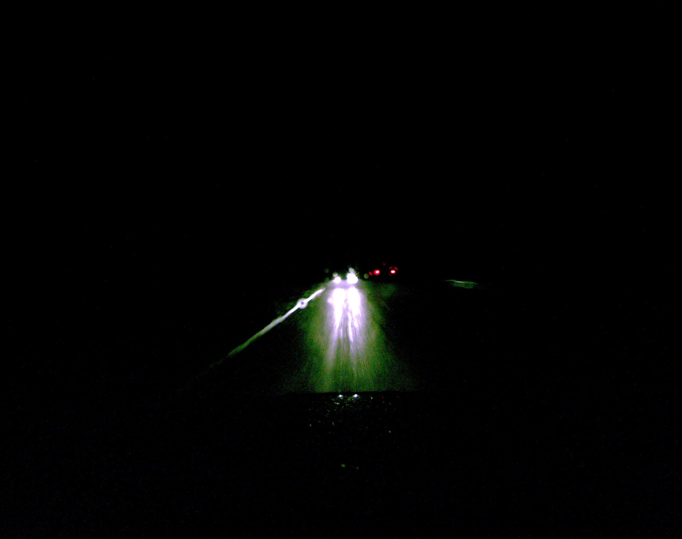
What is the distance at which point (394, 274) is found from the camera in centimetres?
2267

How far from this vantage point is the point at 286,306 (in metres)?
10.4

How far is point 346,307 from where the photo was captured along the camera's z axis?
35.0ft

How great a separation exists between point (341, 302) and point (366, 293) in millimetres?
4429

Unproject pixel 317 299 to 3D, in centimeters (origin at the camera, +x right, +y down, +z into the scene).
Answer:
(-146, 164, 1442)

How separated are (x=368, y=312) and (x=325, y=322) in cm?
214

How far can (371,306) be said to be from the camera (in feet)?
35.1

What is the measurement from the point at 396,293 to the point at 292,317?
886 cm

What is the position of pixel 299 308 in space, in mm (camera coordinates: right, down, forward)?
(-1940, 1637, 10956)

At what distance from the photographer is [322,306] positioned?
11325 mm

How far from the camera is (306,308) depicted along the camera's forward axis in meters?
11.0

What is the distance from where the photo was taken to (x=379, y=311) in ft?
30.4

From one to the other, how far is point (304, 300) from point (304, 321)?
5.03 meters

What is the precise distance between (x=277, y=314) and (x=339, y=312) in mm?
2596

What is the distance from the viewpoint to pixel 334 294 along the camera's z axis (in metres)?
17.0

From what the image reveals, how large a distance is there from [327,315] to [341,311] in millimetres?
934

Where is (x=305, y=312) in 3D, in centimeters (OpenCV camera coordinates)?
(-156, 169, 1015)

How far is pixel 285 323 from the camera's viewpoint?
7994 mm
